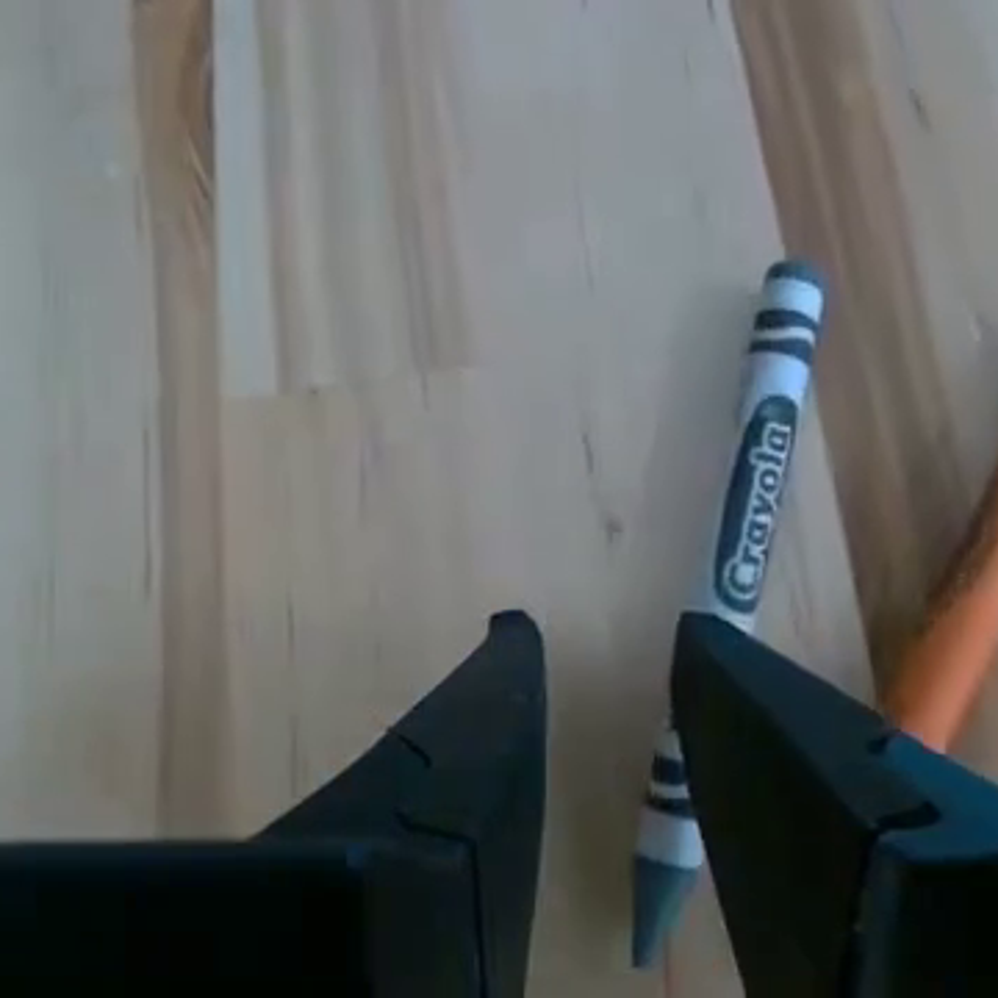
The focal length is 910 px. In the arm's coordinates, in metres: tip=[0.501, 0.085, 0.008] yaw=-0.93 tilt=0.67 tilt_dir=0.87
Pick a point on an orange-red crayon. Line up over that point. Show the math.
Orange-red crayon: at (977, 605)
Where the gripper would land: (633, 662)
Offset right in the image ≈ 0.043 m
Offset up in the image ≈ 0.006 m
Image right, in the arm's axes = (cos(yaw), sin(yaw)) = (cos(-0.93), sin(-0.93)) = (0.598, -0.802)
Image up, in the arm's axes = (-sin(yaw), cos(yaw)) = (0.802, 0.598)
Move = offset right * image right + offset up * image up = 0.043 * (0.598, -0.802) + 0.006 * (0.802, 0.598) = (0.031, -0.031) m
New position = tip + move = (0.501, 0.085) + (0.031, -0.031) = (0.532, 0.054) m
Distance to move = sqrt(0.031^2 + (-0.031)^2) = 0.044 m
Lined up to begin with (within 0.02 m)? 0.044 >= 0.02, so no
